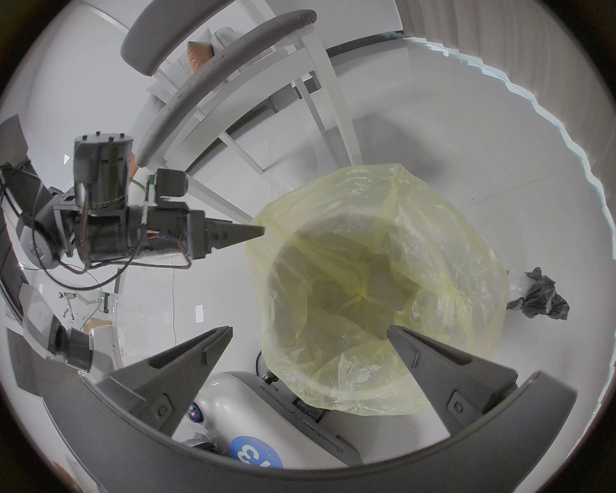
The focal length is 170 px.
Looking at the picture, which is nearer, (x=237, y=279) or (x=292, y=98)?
(x=237, y=279)

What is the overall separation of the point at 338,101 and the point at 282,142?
0.604 metres

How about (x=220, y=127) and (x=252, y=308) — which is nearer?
(x=220, y=127)

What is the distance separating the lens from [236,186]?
0.782 metres

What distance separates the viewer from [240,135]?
1.010 m

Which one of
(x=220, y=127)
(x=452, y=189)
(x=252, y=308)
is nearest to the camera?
(x=220, y=127)

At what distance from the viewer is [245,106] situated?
20.4 cm

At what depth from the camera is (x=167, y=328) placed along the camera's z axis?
2.399 feet

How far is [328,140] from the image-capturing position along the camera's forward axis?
60.5cm

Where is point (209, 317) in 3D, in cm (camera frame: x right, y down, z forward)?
(-41.2, 29.6, 60.4)

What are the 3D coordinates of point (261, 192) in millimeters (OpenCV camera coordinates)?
(-198, -234, 674)

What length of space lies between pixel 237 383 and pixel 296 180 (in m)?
0.623

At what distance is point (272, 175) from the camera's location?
2.230 ft

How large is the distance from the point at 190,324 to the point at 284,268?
76.4cm

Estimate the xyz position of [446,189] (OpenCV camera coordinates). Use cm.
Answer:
(38.0, -15.8, 36.1)

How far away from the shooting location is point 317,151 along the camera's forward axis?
0.607 metres

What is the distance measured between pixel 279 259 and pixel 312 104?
2.033 feet

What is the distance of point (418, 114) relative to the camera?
0.461m

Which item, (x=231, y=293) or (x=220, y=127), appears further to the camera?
(x=231, y=293)

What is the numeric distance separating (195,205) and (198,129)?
3.163 ft

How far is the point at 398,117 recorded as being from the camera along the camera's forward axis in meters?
0.495

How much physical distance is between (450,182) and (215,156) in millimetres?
1450

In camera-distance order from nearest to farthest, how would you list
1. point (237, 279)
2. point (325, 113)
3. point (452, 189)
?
point (452, 189), point (237, 279), point (325, 113)
